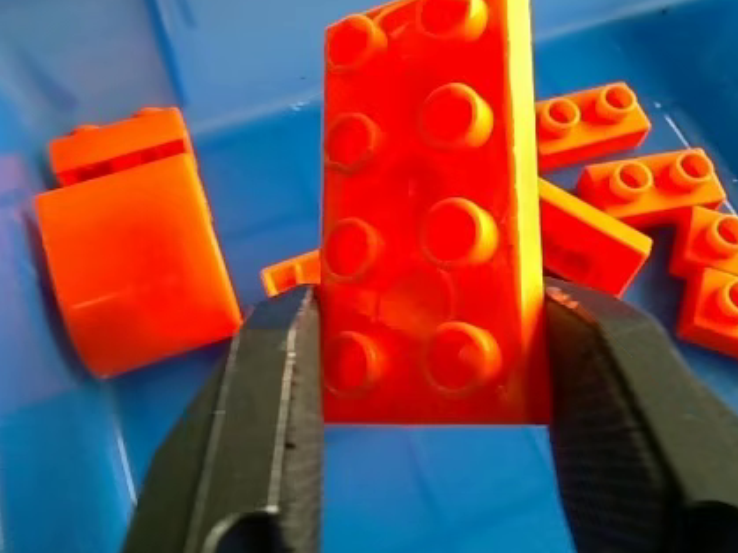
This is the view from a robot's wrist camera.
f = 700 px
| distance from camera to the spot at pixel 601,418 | 7.0 cm |
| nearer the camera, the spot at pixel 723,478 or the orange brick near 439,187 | The spot at pixel 723,478 |
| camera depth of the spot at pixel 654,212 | 16.2 cm |
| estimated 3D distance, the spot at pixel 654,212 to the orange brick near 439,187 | 9.2 cm |
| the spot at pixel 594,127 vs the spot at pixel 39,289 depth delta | 4.8 cm |
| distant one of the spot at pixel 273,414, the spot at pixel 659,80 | The spot at pixel 659,80 |
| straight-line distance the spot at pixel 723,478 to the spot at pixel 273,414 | 3.9 cm |
